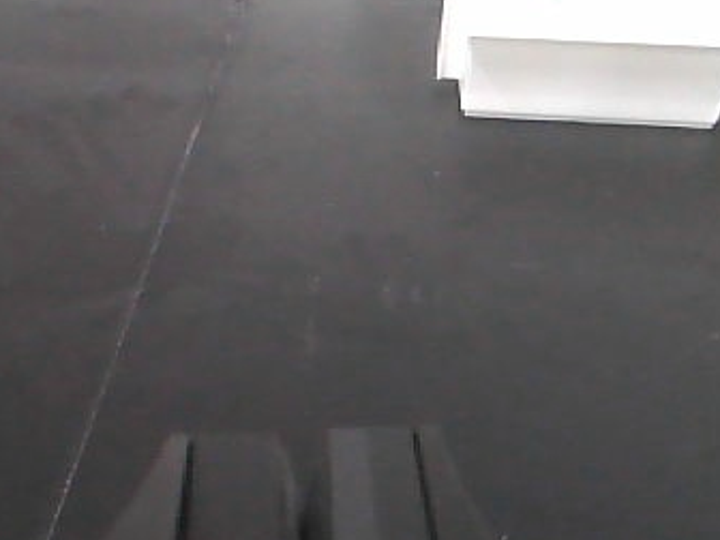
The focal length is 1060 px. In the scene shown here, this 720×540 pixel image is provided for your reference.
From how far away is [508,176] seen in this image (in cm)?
50.0

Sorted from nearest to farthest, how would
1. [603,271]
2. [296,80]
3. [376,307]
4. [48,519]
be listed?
[48,519], [376,307], [603,271], [296,80]

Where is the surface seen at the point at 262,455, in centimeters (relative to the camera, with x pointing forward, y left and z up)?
(10.5, 1.0, -1.8)

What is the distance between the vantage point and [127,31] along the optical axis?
635 mm

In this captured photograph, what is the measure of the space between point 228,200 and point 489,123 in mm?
152

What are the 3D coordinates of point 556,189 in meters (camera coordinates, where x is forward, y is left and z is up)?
(0.492, -0.090, 0.037)

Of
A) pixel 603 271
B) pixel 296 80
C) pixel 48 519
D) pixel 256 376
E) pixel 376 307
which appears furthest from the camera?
pixel 296 80

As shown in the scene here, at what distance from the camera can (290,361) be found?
38.0 centimetres

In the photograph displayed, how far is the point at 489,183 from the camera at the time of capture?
0.493 metres

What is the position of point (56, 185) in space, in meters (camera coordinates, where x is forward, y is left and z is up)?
(0.478, 0.138, 0.039)

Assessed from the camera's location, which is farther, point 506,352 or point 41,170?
point 41,170

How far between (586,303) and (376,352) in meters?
0.090

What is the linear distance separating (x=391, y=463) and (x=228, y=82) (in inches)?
19.48

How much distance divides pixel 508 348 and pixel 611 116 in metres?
0.204

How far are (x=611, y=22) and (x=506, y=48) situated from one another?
0.165ft

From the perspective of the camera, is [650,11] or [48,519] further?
[650,11]

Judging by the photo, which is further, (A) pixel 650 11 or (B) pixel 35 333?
(A) pixel 650 11

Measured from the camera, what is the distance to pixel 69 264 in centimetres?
42.4

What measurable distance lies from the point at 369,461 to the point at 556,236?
0.366 meters

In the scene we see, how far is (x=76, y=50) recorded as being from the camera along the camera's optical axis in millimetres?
607

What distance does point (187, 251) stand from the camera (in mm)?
435

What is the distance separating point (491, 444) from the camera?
13.76 inches

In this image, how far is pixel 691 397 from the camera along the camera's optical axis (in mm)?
376
